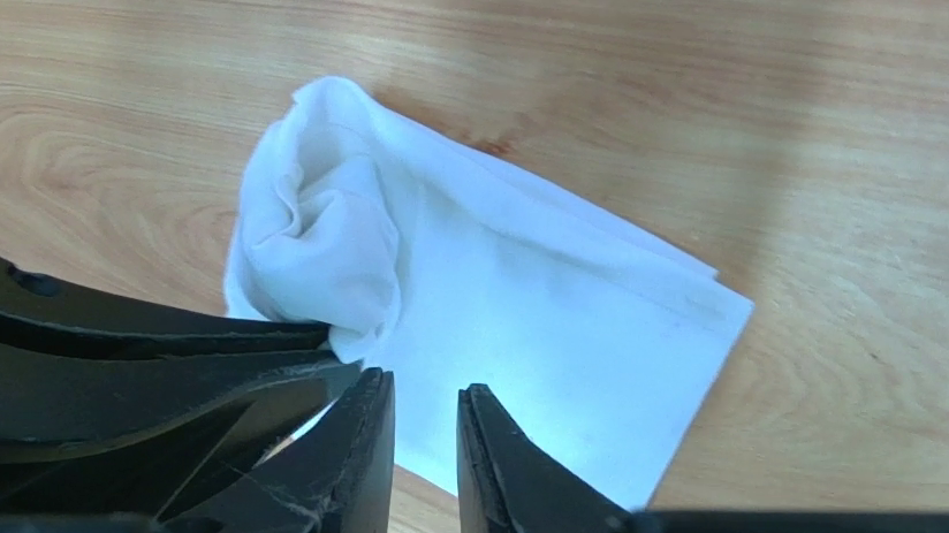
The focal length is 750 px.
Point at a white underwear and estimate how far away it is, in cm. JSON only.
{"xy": [528, 310], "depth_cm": 17.5}
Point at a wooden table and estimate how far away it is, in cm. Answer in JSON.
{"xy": [908, 94], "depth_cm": 13.5}
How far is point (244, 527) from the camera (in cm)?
7.6
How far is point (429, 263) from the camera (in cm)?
18.1
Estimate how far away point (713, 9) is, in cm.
14.5
